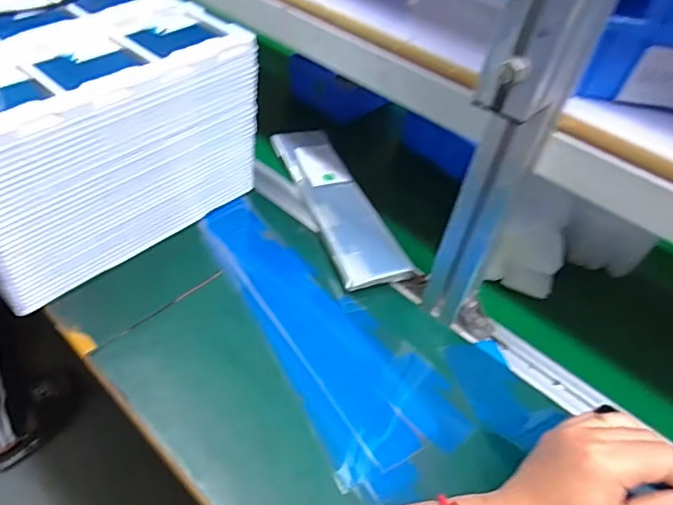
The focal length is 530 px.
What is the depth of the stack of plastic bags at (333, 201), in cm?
66.0
